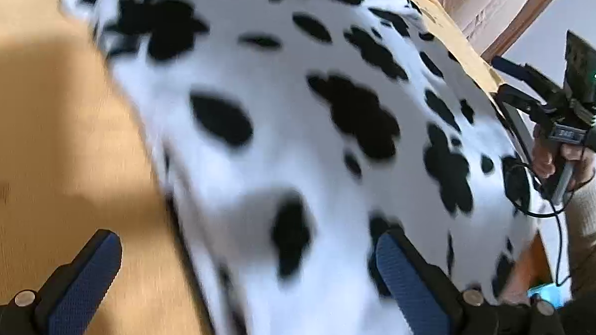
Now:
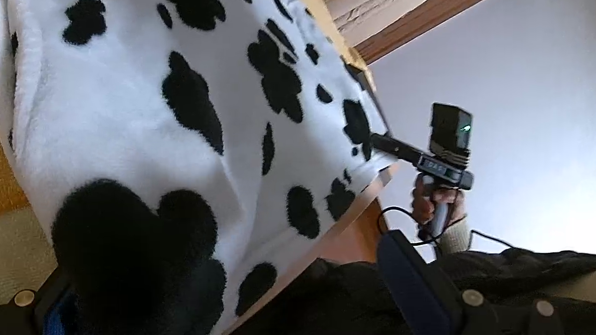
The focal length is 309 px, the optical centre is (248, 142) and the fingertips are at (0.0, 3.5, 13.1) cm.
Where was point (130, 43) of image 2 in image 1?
[334, 225]
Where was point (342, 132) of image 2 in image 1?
[503, 197]
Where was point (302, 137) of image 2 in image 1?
[474, 228]
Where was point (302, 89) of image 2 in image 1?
[470, 170]
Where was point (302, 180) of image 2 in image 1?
[474, 275]
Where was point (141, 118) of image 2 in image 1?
[352, 319]
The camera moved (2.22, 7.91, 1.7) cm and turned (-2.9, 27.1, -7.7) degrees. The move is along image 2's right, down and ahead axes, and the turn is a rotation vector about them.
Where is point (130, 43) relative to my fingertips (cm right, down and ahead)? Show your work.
In image 1: (334, 225)
Lens distortion: too large to triangulate
Depth by eye ≈ 12.8 cm
Right of the camera ≈ -5.4 cm
Down from the camera ≈ -4.5 cm
From the fingertips = (right, down, depth) - fingertips = (-5.4, -4.5, 12.8) - (0.0, 3.5, 13.1) = (-5.4, -8.0, -0.3) cm
Would the fingertips close on that exact spot? no
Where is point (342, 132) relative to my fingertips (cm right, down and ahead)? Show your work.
In image 1: (503, 197)
Lens distortion: too large to triangulate
Depth by eye ≈ 31.8 cm
Right of the camera ≈ 9.9 cm
Down from the camera ≈ -1.1 cm
From the fingertips = (right, down, depth) - fingertips = (9.9, -1.1, 31.8) - (0.0, 3.5, 13.1) = (9.9, -4.6, 18.7) cm
Would the fingertips close on that exact spot? no
